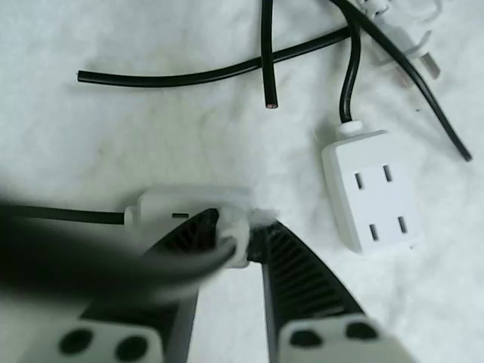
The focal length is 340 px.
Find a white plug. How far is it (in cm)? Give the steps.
Pixel: (367, 178)
Edges: (353, 121), (384, 248)
Apparent size = √((384 − 353)² + (248 − 121)²) = 131 px
Physical size ≈ 4.8 cm
Distance = focal length × physical size ÷ apparent size = 340 × 4.8 ÷ 131 = 12.5 cm
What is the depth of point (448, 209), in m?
0.135
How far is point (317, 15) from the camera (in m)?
0.131
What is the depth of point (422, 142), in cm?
13.3
